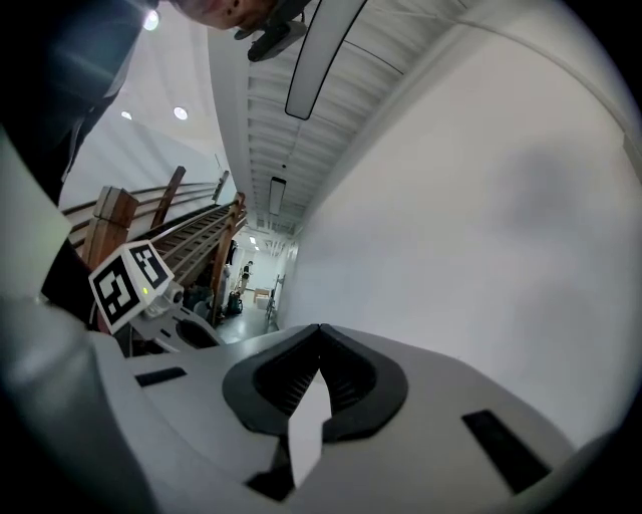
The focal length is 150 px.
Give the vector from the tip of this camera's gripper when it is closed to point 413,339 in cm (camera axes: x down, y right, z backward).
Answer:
(21.7, 30.0, -29.8)

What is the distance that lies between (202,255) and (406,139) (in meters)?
2.415

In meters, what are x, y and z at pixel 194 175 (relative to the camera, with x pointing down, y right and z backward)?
(-1.873, -2.982, -2.667)

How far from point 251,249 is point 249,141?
3.127 meters

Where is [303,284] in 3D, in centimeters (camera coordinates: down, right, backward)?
(37.1, -23.5, -189.2)

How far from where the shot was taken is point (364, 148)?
3.403 feet

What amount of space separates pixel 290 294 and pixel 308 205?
1.756m

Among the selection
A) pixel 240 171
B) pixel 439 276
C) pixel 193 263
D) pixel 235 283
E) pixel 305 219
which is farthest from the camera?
pixel 235 283

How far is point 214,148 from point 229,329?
13.586 ft

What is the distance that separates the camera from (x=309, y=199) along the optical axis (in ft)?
9.135

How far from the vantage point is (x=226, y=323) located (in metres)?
2.448

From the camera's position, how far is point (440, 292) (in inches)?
14.37

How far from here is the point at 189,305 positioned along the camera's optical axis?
1.369 metres

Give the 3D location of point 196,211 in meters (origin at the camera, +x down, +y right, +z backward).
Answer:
(-1.104, -3.150, -3.078)

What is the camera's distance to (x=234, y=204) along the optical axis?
2.351 m

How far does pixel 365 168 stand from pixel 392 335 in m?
1.026

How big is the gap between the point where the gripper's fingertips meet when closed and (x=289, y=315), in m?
2.419

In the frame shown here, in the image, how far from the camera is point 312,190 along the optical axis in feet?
8.087

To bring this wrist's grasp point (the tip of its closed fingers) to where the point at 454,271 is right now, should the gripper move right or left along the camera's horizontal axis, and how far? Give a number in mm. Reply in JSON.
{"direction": "right", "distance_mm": 373}

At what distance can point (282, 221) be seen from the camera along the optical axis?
148.83 inches

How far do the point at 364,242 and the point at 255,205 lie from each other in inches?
132.57

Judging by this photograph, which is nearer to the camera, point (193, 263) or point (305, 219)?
point (193, 263)

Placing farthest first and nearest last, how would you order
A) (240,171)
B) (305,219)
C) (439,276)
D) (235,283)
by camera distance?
(235,283)
(305,219)
(240,171)
(439,276)

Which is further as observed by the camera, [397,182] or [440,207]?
[397,182]

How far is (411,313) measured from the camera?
442 mm

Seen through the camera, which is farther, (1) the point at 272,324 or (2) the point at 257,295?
(2) the point at 257,295

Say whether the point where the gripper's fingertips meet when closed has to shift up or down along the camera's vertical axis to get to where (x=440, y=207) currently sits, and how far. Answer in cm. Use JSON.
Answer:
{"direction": "up", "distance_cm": 21.0}
